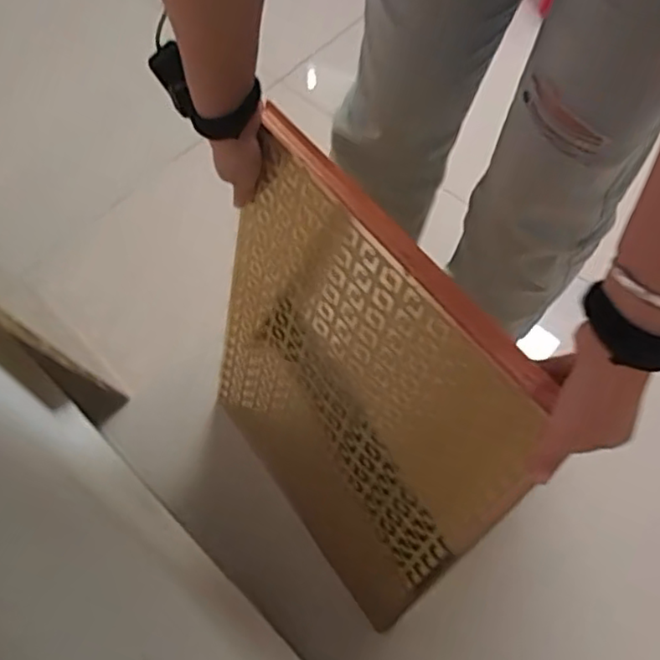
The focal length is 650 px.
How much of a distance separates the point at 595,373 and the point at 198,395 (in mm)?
700

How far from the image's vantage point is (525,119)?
58.7 centimetres

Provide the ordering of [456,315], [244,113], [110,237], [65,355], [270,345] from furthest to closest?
[110,237], [65,355], [270,345], [244,113], [456,315]

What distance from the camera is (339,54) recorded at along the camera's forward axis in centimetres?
128.9

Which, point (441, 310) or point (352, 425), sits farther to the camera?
point (352, 425)

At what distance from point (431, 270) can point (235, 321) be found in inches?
14.58

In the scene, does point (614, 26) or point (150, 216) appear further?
point (150, 216)

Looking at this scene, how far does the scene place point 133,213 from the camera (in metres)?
1.10

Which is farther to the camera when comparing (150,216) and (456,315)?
(150,216)

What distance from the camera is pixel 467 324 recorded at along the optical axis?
48.7cm

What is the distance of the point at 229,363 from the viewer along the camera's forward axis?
2.884 feet

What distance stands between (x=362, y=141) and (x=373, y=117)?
0.123ft

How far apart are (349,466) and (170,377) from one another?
40.6cm

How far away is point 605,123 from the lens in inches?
20.38

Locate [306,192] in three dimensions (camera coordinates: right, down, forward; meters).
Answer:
(-0.021, -0.123, 0.576)

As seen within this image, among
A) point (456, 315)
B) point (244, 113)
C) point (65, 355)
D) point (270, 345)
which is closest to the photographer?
point (456, 315)

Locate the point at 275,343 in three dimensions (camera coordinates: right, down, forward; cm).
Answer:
(-6.2, 1.6, 74.5)

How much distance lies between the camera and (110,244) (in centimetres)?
112.3

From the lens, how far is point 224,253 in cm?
109.3

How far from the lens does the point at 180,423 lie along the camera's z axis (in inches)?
38.39

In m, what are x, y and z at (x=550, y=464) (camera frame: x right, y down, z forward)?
(0.155, 0.094, 0.454)

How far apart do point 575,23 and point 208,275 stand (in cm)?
69.7

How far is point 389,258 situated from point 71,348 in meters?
0.60
